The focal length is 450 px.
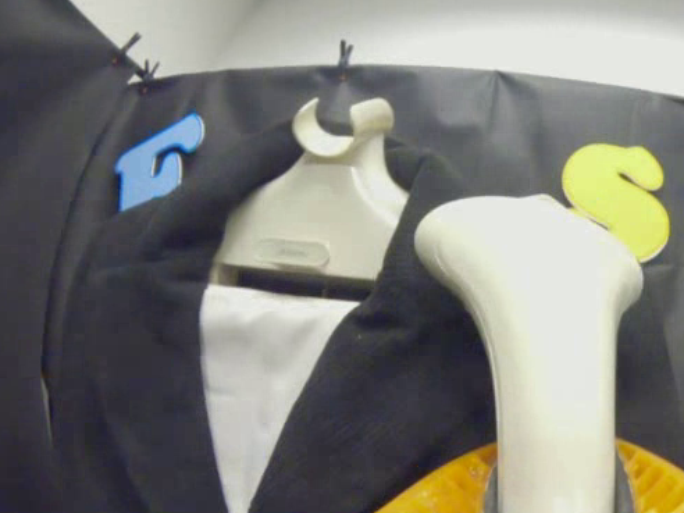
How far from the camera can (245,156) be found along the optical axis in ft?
0.926

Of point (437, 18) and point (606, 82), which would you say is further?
point (437, 18)

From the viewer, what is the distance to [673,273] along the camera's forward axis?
55.8 centimetres

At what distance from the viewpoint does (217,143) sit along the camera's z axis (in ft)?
2.899

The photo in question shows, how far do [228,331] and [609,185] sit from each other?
68.2cm

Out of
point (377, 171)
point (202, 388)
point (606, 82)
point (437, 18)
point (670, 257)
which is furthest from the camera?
point (437, 18)

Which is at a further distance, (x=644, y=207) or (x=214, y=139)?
(x=214, y=139)

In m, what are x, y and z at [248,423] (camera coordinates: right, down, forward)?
(-0.055, 0.088, 0.204)

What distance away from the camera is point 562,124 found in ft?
2.384

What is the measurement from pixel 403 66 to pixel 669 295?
74.2 centimetres

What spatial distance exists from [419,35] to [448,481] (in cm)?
162.4

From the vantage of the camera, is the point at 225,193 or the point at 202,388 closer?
the point at 202,388

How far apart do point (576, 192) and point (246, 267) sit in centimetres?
60.6

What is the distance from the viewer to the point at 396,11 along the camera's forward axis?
4.976ft

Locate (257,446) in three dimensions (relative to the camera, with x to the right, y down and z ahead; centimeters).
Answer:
(-5.1, 9.9, 19.8)

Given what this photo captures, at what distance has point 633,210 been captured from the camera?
24.28 inches

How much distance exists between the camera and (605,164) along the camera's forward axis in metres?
0.665

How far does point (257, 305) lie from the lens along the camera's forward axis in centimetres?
22.7

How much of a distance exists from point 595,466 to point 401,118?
818 millimetres

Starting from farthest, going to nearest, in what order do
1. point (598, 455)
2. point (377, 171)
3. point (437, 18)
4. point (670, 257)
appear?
point (437, 18) > point (670, 257) > point (377, 171) > point (598, 455)

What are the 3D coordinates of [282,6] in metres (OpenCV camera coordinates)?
(-0.467, -1.325, 1.862)

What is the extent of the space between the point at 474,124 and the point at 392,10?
3.686ft

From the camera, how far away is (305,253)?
249mm
